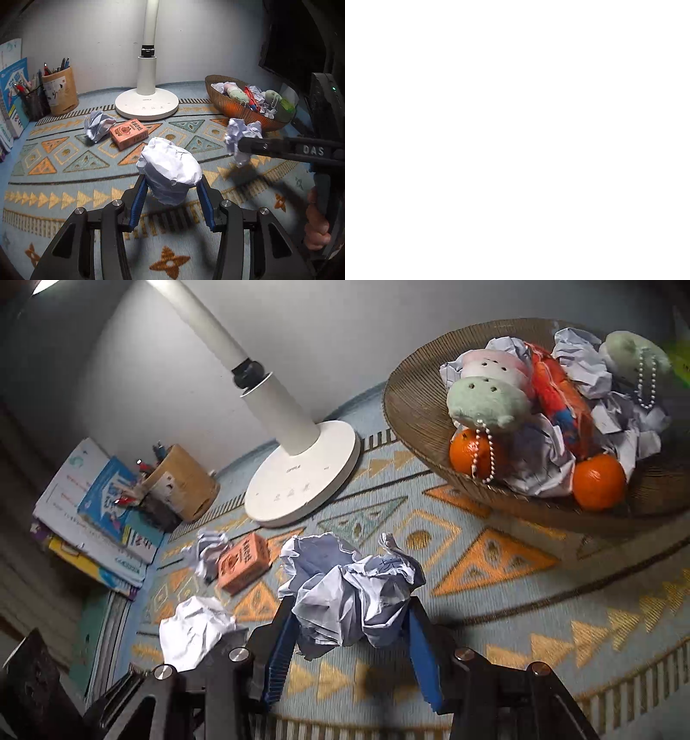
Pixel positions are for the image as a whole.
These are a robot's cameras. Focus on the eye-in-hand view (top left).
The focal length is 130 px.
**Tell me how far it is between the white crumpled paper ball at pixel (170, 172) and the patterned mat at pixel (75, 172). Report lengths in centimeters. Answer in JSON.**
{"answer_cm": 16.6}

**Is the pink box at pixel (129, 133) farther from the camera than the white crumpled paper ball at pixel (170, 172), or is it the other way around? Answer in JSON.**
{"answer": "pink box"}

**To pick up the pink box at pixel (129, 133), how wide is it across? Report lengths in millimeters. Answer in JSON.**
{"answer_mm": 60}

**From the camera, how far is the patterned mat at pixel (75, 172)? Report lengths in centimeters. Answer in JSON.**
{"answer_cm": 16.3}

